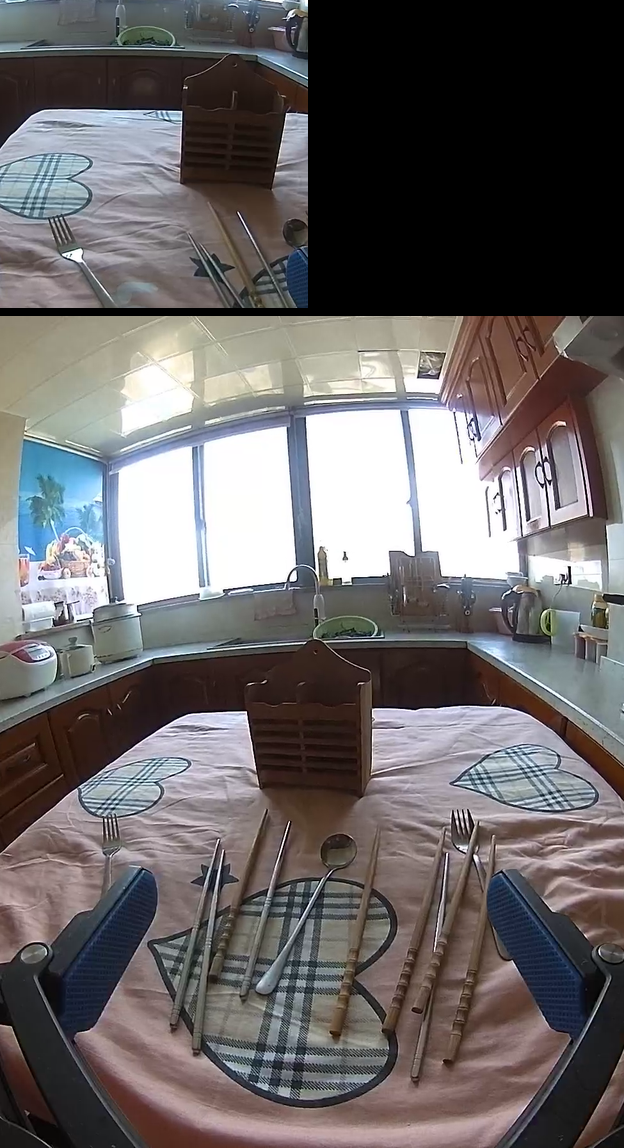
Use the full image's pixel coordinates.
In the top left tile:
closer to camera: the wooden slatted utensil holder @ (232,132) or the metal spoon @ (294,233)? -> metal spoon
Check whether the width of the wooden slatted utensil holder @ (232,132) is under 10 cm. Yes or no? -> no
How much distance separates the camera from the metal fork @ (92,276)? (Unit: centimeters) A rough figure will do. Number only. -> 33
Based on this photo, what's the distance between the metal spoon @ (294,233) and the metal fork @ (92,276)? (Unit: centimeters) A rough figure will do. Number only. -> 23
